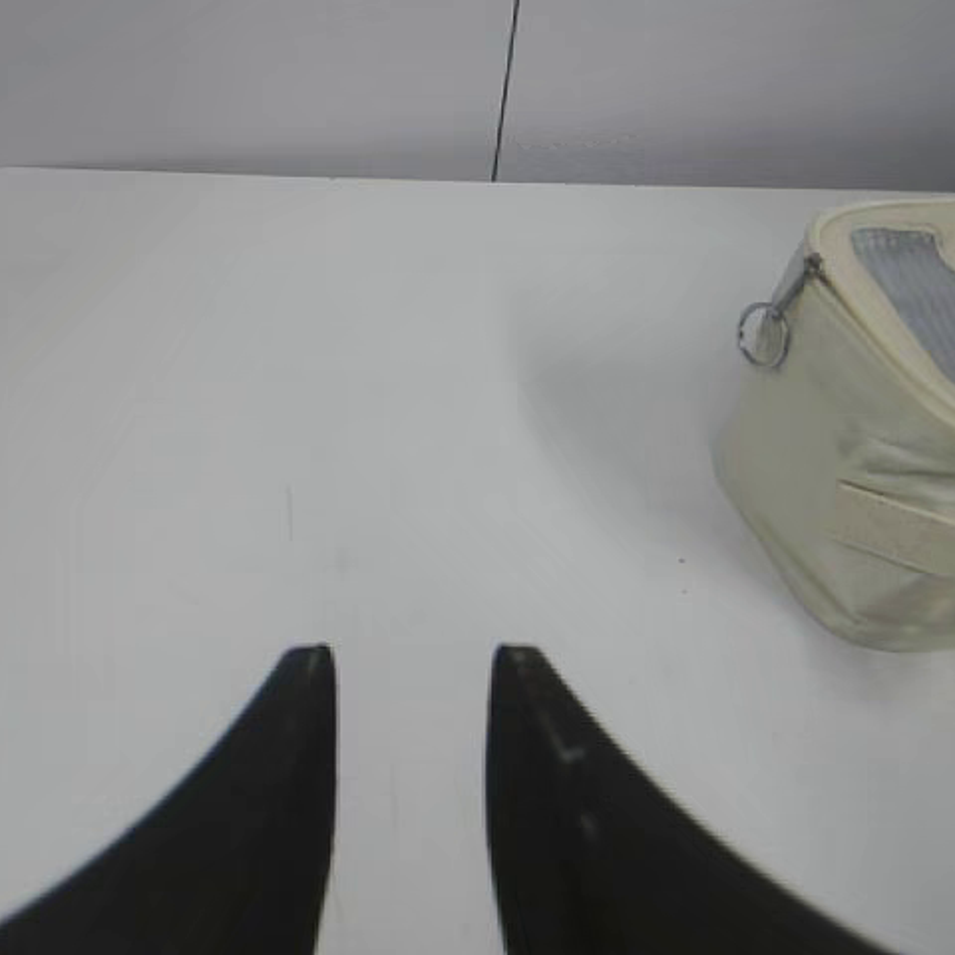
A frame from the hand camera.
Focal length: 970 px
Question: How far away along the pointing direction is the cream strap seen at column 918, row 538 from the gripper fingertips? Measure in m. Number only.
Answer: 0.249

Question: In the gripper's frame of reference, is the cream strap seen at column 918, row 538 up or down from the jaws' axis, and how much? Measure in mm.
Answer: down by 94

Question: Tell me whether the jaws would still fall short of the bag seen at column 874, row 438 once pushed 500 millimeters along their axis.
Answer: no

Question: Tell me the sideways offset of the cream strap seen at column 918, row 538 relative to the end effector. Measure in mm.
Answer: right by 200

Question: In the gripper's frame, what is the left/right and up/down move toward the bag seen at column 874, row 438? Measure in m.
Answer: right by 0.180; down by 0.056

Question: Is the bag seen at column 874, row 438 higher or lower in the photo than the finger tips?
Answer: higher

